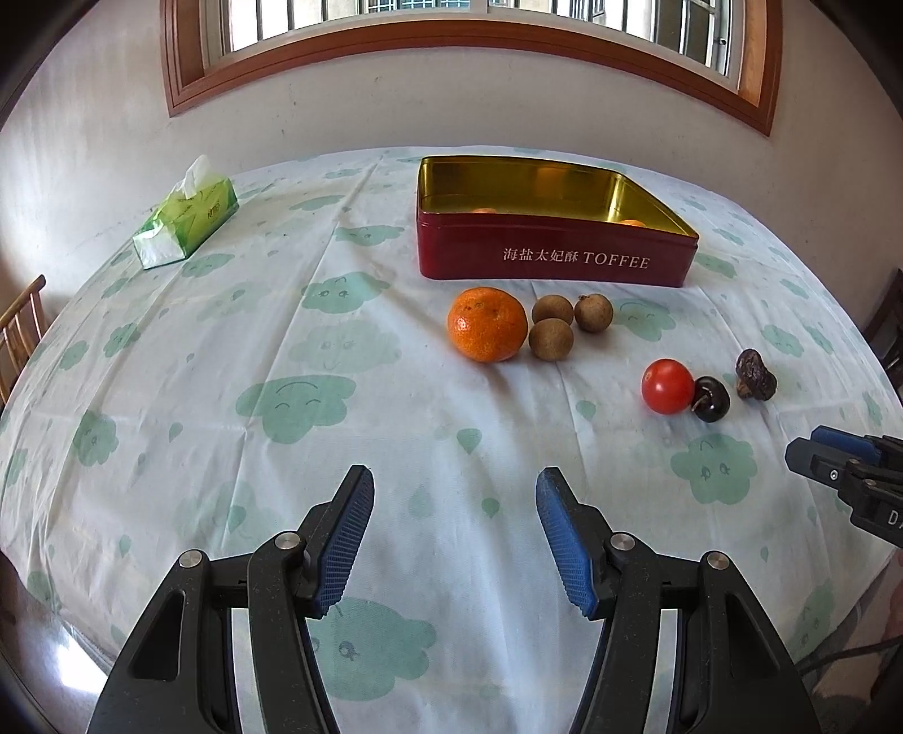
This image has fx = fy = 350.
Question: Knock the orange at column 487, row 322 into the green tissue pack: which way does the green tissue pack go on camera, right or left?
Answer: left

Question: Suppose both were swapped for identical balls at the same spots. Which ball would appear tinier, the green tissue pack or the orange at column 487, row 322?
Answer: the green tissue pack

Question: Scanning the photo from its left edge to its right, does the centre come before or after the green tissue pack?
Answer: after

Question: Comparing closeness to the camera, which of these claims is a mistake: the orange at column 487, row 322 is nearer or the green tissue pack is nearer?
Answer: the green tissue pack is nearer

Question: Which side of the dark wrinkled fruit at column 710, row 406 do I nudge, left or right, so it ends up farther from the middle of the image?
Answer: left

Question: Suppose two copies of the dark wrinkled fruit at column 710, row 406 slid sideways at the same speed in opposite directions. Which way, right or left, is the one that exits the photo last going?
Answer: left

